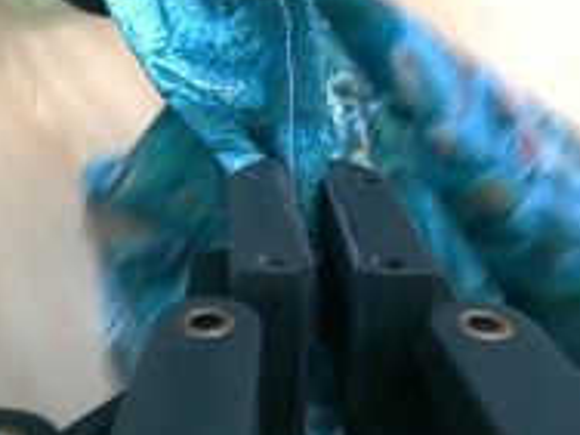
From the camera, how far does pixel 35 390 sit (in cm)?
24.4

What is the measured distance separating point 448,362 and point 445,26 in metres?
0.396

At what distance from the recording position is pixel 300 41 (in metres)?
0.125

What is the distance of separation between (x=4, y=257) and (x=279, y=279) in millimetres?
231

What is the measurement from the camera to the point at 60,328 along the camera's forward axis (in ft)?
0.858

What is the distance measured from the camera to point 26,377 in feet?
0.808

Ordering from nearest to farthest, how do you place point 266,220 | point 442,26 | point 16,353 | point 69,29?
point 266,220
point 16,353
point 69,29
point 442,26

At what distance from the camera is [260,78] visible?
0.409 feet

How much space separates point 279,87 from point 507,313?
6.2 centimetres

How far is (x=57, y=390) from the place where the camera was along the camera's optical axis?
0.805ft

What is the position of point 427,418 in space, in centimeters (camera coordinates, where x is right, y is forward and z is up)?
(1.6, 7.9, -2.3)

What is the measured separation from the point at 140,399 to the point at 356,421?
0.033 m

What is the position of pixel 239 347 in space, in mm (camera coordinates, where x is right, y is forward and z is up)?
(-5, 69, -13)

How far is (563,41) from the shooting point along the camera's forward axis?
0.438 meters

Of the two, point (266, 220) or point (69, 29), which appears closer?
point (266, 220)

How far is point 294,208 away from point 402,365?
0.026 m

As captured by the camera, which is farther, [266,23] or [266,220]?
[266,23]

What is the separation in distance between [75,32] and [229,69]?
0.290 meters

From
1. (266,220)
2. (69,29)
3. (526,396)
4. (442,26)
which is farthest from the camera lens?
(442,26)

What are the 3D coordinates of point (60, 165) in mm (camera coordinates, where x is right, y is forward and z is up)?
(-111, 315, 25)

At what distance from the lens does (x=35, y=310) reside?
26.4cm

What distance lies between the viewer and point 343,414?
89mm
